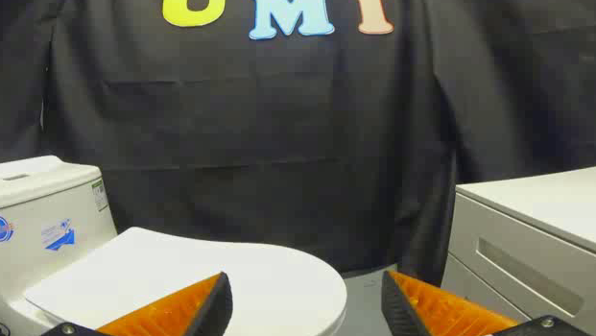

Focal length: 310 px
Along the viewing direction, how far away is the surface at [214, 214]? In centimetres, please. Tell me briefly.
About 110.9 cm from the camera.

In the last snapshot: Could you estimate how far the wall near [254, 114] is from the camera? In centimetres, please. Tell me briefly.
Looks like 111.1 cm.

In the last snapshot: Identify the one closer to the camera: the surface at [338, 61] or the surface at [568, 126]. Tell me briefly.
the surface at [568, 126]

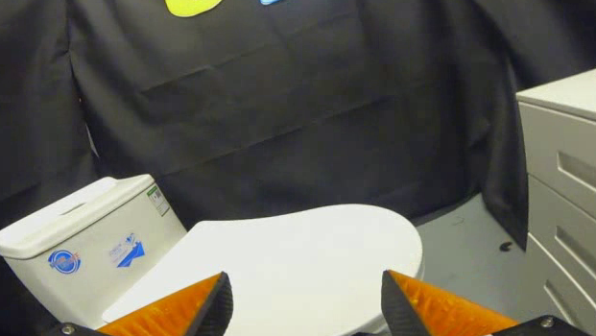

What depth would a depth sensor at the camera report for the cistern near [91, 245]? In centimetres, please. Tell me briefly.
Its depth is about 36.8 cm.

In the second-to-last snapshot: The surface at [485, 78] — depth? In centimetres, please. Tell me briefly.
About 87.2 cm.

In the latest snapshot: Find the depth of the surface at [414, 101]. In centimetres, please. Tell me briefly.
Around 105.8 cm.

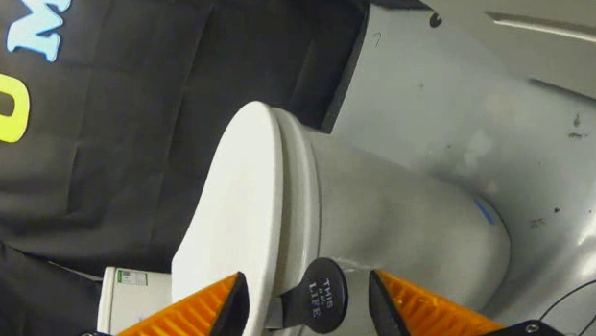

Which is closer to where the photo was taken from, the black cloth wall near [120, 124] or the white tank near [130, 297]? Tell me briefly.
The white tank sits closer.

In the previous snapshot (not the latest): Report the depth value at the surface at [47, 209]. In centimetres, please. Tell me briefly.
45.8 cm, roughly.

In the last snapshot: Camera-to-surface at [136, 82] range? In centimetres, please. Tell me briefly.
It's about 88.3 cm away.

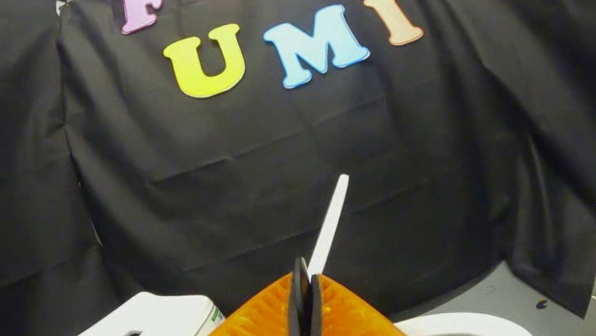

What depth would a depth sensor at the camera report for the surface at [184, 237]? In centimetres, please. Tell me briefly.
It's roughly 94.8 cm from the lens.

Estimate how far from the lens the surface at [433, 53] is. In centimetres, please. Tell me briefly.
It's about 102.4 cm away.

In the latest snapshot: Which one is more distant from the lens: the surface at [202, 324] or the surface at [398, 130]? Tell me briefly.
The surface at [398, 130].

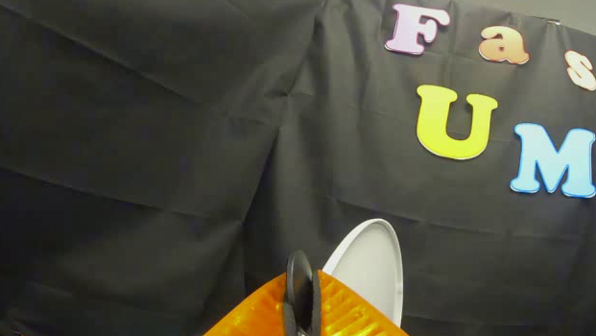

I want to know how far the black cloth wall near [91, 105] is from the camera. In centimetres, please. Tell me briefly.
About 52.6 cm.

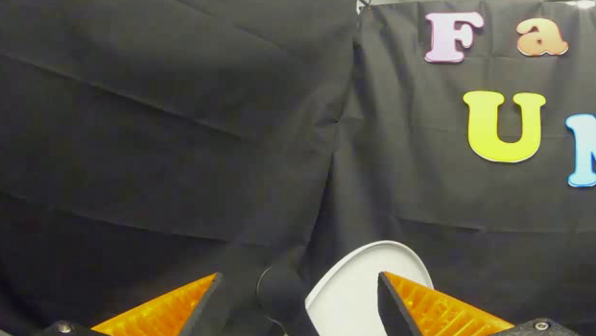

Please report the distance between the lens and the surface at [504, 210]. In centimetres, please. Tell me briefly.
Approximately 78.6 cm.

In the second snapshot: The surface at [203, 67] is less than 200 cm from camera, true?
Yes.

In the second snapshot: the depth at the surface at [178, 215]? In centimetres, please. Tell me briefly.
I'd say 110.6 cm.

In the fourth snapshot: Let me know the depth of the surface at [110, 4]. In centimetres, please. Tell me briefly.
The surface at [110, 4] sits about 101.3 cm away.

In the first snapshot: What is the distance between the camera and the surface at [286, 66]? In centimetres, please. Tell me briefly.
The camera is 110.9 cm from the surface at [286, 66].

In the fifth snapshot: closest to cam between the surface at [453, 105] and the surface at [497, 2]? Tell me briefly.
That's the surface at [453, 105].

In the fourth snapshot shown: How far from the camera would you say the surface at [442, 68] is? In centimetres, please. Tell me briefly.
Its depth is about 102.3 cm.

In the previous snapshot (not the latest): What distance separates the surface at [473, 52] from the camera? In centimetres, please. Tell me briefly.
It's 103.2 cm away.

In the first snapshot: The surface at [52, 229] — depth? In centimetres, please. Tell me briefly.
I'd say 33.9 cm.

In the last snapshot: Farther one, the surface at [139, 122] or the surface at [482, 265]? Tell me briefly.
Probably the surface at [482, 265].

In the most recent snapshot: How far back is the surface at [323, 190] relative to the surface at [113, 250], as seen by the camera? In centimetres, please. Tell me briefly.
Close to 33.7 cm.

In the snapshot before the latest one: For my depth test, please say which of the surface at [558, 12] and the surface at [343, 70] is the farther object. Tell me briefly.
The surface at [558, 12], it's more distant.

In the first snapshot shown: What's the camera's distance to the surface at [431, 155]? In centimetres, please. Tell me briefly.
114.8 cm from the camera.

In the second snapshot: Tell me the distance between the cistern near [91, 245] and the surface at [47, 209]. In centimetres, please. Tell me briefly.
~21.1 cm

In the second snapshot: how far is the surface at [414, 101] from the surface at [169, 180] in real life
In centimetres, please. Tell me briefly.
Looks like 95.1 cm.

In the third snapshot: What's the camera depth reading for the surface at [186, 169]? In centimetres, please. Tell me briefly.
About 102.0 cm from the camera.

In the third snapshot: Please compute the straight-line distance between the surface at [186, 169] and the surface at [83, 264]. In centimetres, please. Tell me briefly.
Best guess: 56.3 cm.

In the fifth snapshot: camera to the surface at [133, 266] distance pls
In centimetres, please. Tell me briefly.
Looks like 61.8 cm.

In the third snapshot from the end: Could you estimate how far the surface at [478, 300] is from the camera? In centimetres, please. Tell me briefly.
It's 90.8 cm away.

